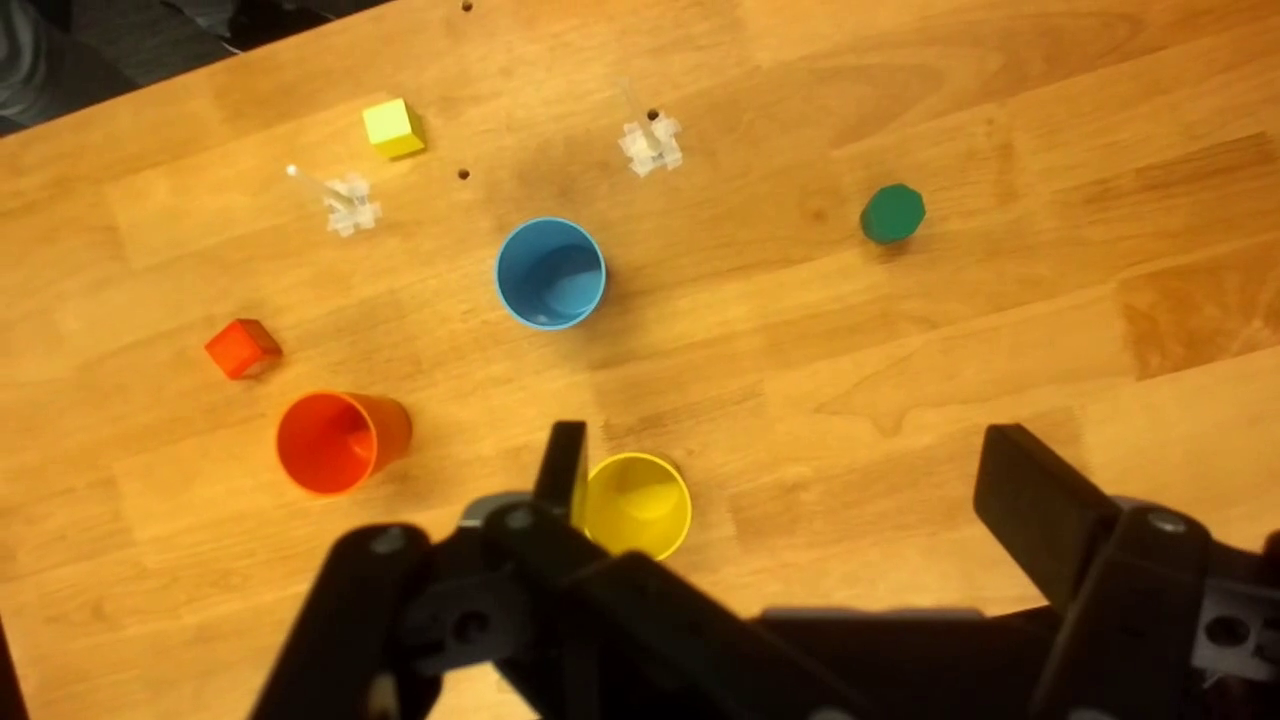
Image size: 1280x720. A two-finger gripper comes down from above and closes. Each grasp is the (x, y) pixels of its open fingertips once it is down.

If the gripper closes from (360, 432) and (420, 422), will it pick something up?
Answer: Yes

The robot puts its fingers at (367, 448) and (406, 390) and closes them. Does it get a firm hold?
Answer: No

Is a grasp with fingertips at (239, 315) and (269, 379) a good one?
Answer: Yes

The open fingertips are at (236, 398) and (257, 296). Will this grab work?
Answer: Yes

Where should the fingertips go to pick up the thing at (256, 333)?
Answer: [[245, 311], [257, 386]]

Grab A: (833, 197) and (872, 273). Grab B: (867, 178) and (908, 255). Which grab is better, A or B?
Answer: B

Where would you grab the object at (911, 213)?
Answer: [[865, 184], [909, 249]]

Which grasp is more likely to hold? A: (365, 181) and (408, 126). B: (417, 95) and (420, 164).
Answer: B

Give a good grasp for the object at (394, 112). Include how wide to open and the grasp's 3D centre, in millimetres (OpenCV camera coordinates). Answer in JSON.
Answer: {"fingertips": [[391, 90], [411, 175]], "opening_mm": 70, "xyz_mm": [-193, -186, 589]}

